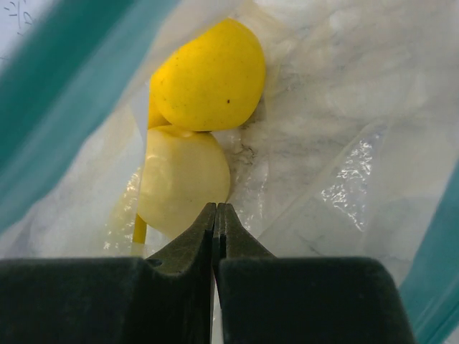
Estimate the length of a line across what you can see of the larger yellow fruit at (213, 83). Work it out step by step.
True size ≈ 8.5 cm
Opposite edges: (164, 116), (262, 52)
Apparent size = √((262 − 164)² + (116 − 52)²) = 117 px
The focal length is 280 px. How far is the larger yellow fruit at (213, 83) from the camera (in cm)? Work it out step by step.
Distance = focal length × true size ÷ apparent size = 280 × 8.5 ÷ 117 = 20.3 cm
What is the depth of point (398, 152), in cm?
15.6
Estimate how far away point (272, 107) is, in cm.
21.7
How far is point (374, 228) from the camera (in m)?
0.16
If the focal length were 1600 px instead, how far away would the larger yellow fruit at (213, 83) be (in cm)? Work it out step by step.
Distance = focal length × true size ÷ apparent size = 1600 × 8.5 ÷ 117 = 116.2 cm
